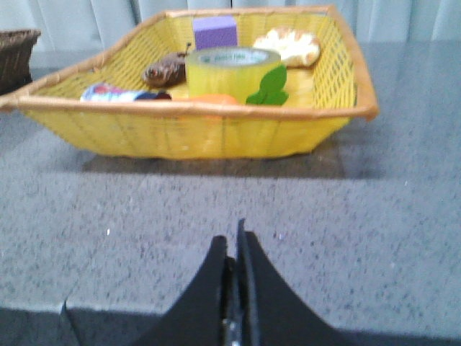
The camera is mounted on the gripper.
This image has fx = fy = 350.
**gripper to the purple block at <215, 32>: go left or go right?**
left

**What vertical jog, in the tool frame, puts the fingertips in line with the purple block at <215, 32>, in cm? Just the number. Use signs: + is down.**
-7.0

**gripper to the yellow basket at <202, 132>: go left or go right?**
left

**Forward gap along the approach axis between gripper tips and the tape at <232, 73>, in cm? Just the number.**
27.6

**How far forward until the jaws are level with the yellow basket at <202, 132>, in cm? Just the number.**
16.9

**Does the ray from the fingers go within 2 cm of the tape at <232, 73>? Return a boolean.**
False

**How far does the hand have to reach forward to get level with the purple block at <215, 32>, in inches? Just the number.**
16.7

